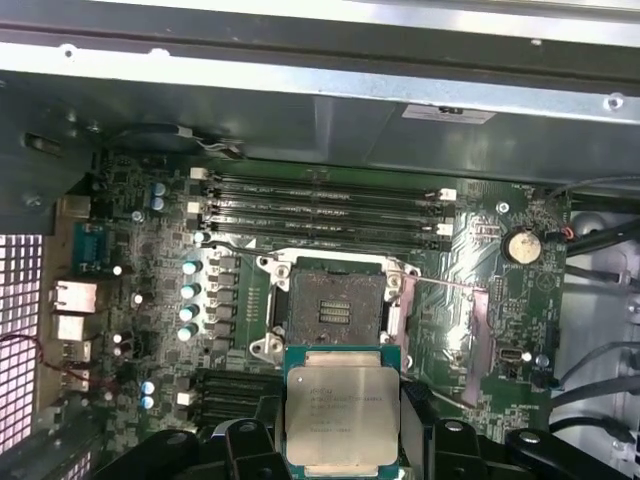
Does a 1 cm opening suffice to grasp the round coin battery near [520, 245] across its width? No.
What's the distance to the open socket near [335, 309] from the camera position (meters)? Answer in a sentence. The open socket near [335, 309] lies at roughly 0.248 m from the camera.
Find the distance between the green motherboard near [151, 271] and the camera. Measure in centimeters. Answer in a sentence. The range from the camera to the green motherboard near [151, 271] is 25.2 cm.
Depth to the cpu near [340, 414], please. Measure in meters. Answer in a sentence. From the viewpoint of this photo, the cpu near [340, 414] is 0.149 m away.
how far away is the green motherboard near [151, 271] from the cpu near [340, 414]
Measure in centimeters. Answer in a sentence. The actual distance between the cpu near [340, 414] and the green motherboard near [151, 271] is close to 16.1 cm.
